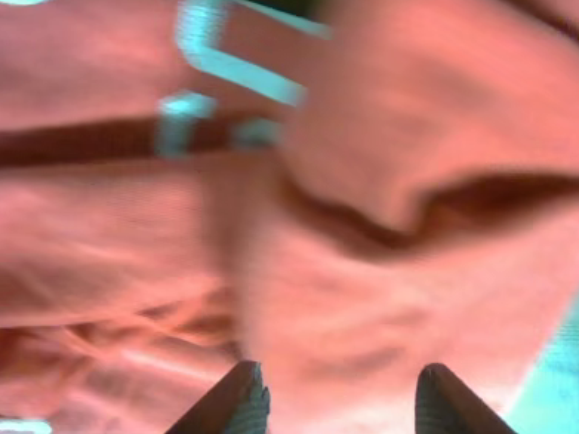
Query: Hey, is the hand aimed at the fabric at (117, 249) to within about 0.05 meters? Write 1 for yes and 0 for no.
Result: 0
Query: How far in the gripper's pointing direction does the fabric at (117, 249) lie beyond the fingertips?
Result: approximately 0.072 meters
